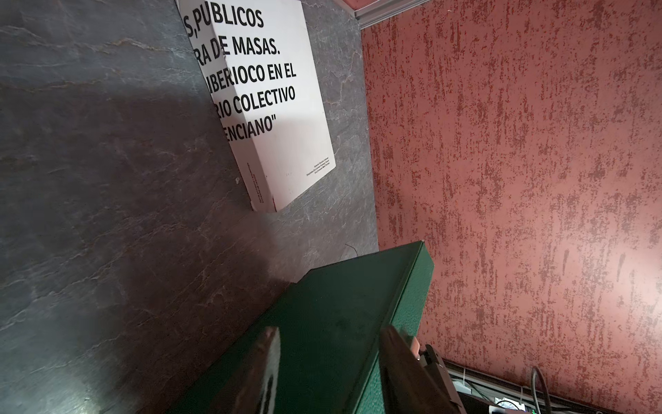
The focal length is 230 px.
the white book near <249, 36> from gripper fingertips	27.8 cm
